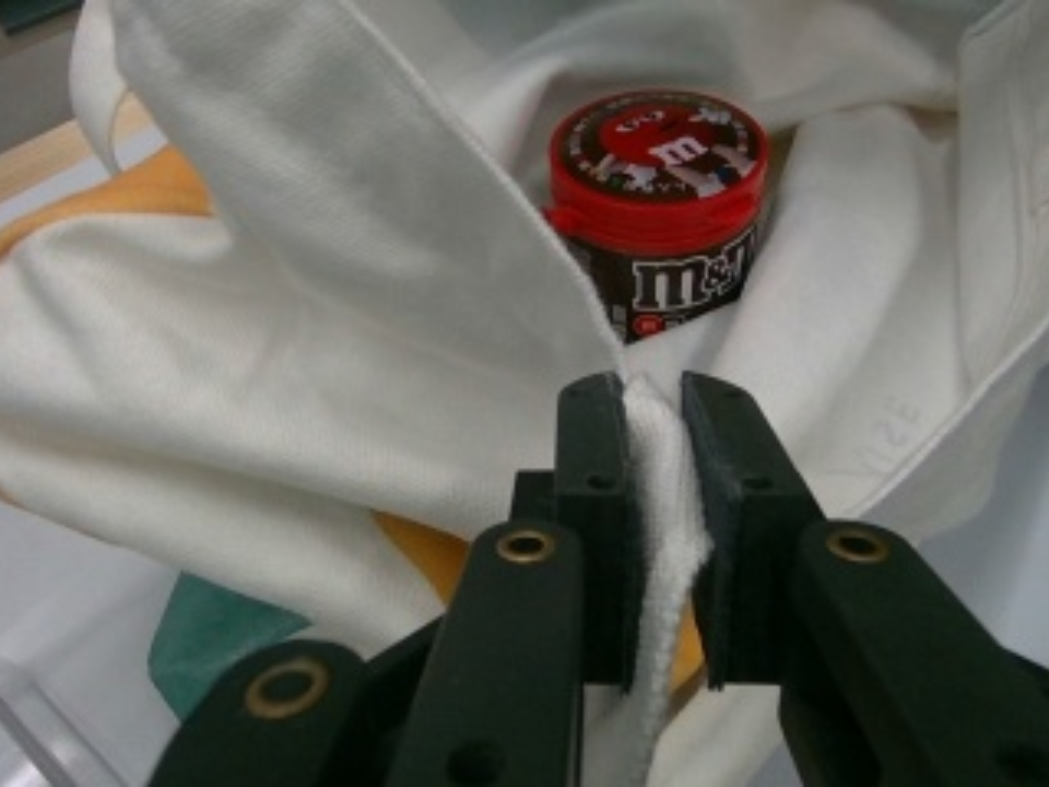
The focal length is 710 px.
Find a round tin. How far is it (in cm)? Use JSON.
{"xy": [657, 155], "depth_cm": 19.8}
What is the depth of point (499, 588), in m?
0.066
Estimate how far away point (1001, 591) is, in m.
0.186
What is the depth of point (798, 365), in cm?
19.9
